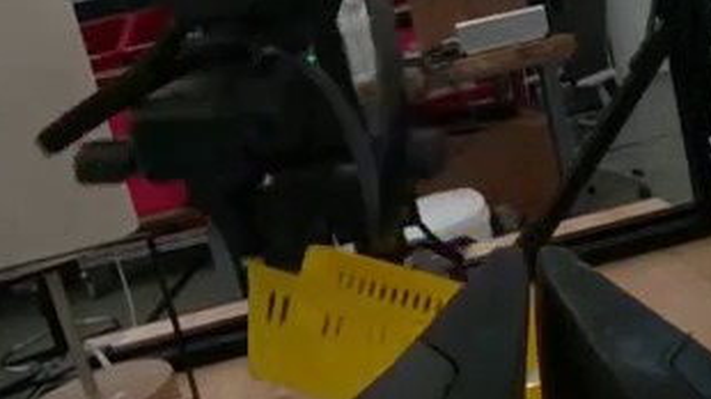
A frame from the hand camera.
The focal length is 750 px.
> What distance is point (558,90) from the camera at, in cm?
246.6 cm
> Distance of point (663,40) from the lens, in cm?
72.4 cm
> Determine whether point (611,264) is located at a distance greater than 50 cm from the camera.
yes
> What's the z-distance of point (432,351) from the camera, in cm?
7.2 cm
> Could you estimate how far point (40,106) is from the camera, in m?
0.633 m
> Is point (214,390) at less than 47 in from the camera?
yes
